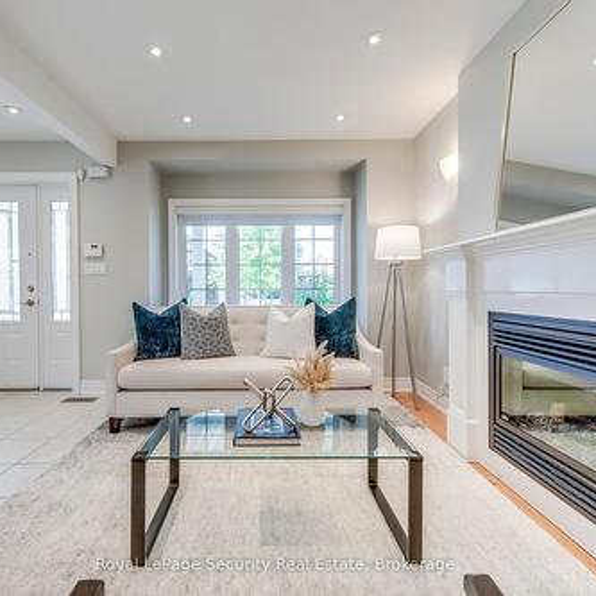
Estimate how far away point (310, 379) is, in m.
2.080
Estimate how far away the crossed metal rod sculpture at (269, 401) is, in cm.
210.7
